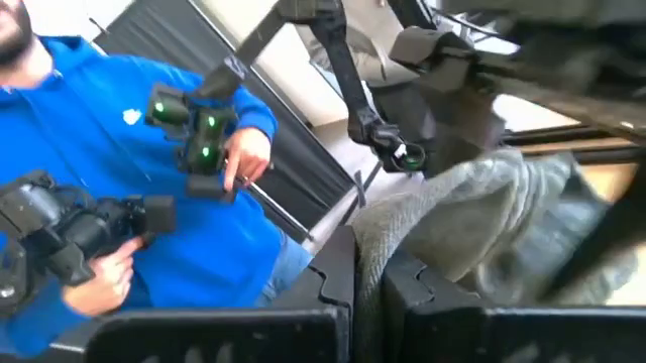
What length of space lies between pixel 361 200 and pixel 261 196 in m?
0.717

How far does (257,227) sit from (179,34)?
1495mm

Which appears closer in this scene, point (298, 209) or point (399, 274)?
point (399, 274)

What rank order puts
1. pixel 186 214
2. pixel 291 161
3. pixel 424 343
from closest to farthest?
pixel 424 343 → pixel 186 214 → pixel 291 161

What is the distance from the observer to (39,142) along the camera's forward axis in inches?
22.35

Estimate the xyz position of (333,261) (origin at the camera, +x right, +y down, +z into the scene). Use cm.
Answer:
(0.1, 1.9, 7.6)

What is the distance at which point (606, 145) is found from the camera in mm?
475

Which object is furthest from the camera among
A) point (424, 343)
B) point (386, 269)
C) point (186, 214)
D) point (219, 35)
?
point (219, 35)

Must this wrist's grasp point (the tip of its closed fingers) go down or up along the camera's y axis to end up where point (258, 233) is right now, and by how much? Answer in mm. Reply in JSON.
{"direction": "down", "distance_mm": 115}

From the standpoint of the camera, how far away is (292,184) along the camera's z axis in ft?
7.627

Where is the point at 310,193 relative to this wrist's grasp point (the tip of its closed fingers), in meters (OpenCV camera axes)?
(-0.147, 0.062, 2.294)

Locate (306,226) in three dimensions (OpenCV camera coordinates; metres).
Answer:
(-0.170, 0.332, 2.456)

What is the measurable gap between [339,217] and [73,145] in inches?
75.92

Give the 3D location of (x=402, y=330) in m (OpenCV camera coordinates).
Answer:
(0.014, 0.028, 0.062)

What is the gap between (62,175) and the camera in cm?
58.0

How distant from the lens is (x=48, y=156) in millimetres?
573

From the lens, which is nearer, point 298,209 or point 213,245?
point 213,245

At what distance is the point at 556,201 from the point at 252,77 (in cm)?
210.0

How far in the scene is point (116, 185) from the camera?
2.054 ft

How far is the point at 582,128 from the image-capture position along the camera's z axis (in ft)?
1.684

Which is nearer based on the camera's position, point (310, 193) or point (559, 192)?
point (559, 192)

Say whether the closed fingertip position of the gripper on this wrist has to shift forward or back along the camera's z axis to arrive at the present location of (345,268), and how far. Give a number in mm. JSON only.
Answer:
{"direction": "back", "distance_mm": 36}

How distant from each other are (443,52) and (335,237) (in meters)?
0.145

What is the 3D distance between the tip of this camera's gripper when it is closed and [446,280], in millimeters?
44

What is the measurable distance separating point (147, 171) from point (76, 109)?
6.36 inches

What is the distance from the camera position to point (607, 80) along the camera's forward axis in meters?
0.125

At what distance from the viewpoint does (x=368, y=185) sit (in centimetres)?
248.1
